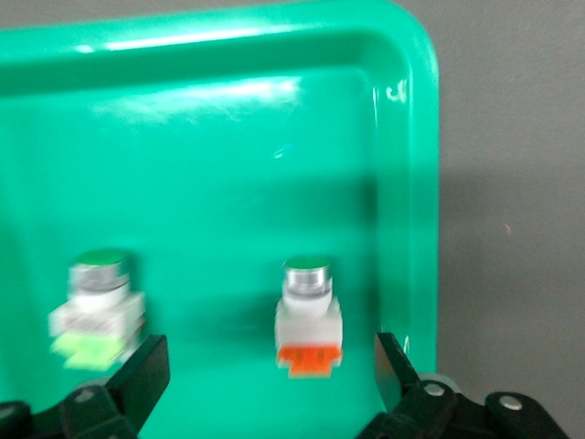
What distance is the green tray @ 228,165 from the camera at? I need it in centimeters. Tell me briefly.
20.3 cm from the camera.
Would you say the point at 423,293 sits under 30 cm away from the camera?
Yep.
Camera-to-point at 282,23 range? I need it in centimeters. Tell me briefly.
Around 15.7 cm.
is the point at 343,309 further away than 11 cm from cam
Yep.
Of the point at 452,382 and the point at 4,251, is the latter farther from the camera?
Yep.
